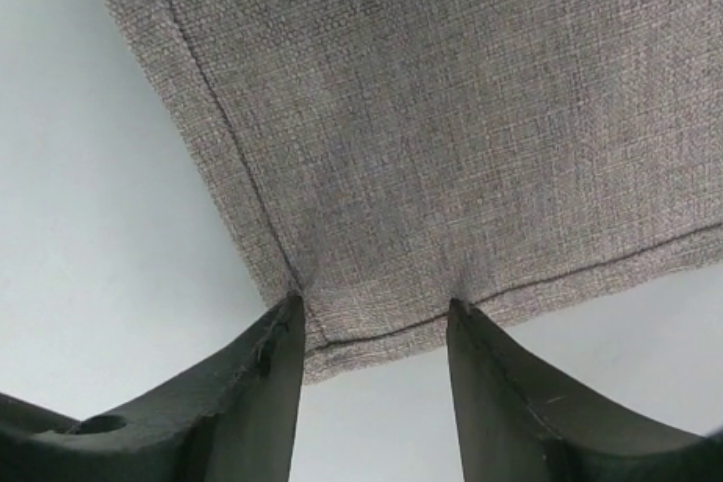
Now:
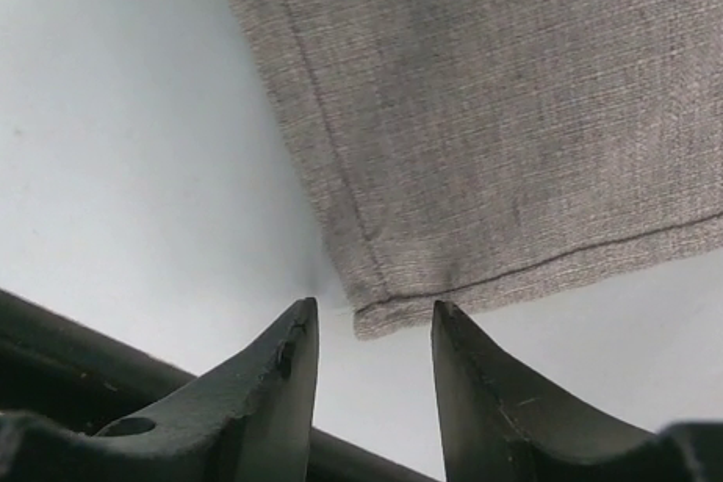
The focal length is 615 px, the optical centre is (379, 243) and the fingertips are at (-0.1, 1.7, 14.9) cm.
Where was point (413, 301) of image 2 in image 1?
[351, 345]
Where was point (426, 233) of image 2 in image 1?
[357, 281]
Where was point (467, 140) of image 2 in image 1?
[390, 191]
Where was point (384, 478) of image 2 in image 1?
out of view
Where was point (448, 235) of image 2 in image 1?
[379, 282]
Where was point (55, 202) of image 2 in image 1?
out of view
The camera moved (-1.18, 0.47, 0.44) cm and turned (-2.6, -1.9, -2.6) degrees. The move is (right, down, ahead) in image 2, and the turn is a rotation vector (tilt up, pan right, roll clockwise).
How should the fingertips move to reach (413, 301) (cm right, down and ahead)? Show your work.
Match in image 1: (351, 345)
Lens distortion: small
With the camera's turn undone = (351, 345) rotated by (2.6, 1.9, 2.6) degrees = (368, 316)
Parallax in x = 368 - 413 = -45 px
Pixels from centre = 368 - 379 = -11 px
Depth = (focal length × move right - pixels from centre × move ahead) / parallax = (615 × (-1.18) - (-11) × 0.44) / (-45) = (-725.7 - (-4.84)) / (-45) = -720.86 / (-45) = 16.0 cm
Right of the camera = (x - centre x) × depth / focal length = (413 - 379) × 16.0 / 615 = 0.9 cm
Down from the camera = (y - centre y) × depth / focal length = (301 - 243) × 16.0 / 615 = 1.5 cm
Offset = (right, down, depth) - fingertips = (0.9, 1.5, 16.0) - (-0.1, 1.7, 14.9) = (1.0, -0.2, 1.1) cm
Is that point where the fingertips would close? maybe
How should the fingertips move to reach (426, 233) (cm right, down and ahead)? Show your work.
Match in image 1: (357, 281)
Lens distortion: small
With the camera's turn undone = (357, 281) rotated by (2.6, 1.9, 2.6) degrees = (376, 252)
Parallax in x = 376 - 426 = -50 px
Pixels from centre = 376 - 379 = -3 px
Depth = (focal length × move right - pixels from centre × move ahead) / parallax = (615 × (-1.18) - (-3) × 0.44) / (-50) = (-725.7 - (-1.32)) / (-50) = -724.38 / (-50) = 14.5 cm
Right of the camera = (x - centre x) × depth / focal length = (426 - 379) × 14.5 / 615 = 1.1 cm
Down from the camera = (y - centre y) × depth / focal length = (233 - 243) × 14.5 / 615 = -0.2 cm
Offset = (right, down, depth) - fingertips = (1.1, -0.2, 14.5) - (-0.1, 1.7, 14.9) = (1.2, -1.9, -0.4) cm
Is that point where the fingertips would close? maybe
